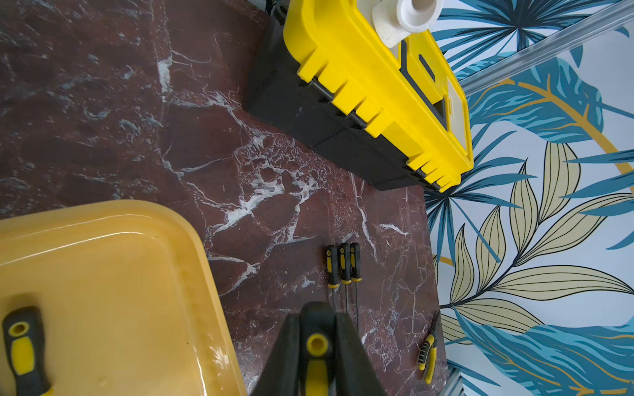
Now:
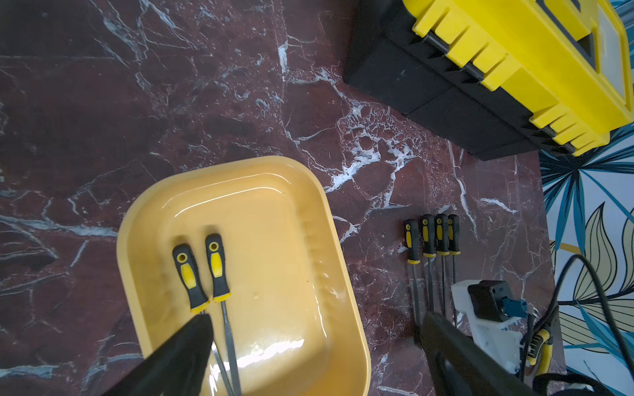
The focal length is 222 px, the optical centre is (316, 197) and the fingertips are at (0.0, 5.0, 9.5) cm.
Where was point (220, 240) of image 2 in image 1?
[35, 315]
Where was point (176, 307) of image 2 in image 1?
out of view
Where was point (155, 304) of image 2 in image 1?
out of view
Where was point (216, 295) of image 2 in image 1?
out of view
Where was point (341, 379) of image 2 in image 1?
out of view
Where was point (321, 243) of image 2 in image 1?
[200, 296]
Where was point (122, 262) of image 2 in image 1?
out of view
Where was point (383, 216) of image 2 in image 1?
[287, 251]
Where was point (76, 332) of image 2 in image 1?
out of view
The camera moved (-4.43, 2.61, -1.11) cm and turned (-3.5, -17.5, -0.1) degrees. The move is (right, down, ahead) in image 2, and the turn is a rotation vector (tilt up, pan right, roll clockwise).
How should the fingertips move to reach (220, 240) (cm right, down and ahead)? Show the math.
In image 1: (35, 315)
Lens distortion: small
Corrected for the turn = (35, 315) rotated by (3.5, 17.5, 0.1) degrees = (169, 271)
Parallax in x = 169 - 220 = -51 px
Pixels from centre = 169 - 316 = -147 px
Depth = (focal length × move right - pixels from centre × move ahead) / parallax = (222 × (-4.43) - (-147) × (-1.11)) / (-51) = (-983.46 - 163.17) / (-51) = -1146.63 / (-51) = 22.5 cm
Right of the camera ≈ -9.7 cm
Down from the camera ≈ 4.1 cm
From the fingertips = (right, down, depth) - fingertips = (-9.7, 4.1, 22.5) - (0.0, 5.0, 9.5) = (-9.7, -0.9, 13.0) cm
Between the fingers? no
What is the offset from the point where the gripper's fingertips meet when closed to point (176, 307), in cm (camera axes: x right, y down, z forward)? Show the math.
In image 1: out of view, so can't triangulate
Depth by eye ≈ 20.6 cm
Right of the camera ≈ -13.0 cm
Down from the camera ≈ 9.6 cm
From the fingertips = (right, down, depth) - fingertips = (-13.0, 9.6, 20.6) - (0.0, 5.0, 9.5) = (-13.0, 4.6, 11.1) cm
Between the fingers? no
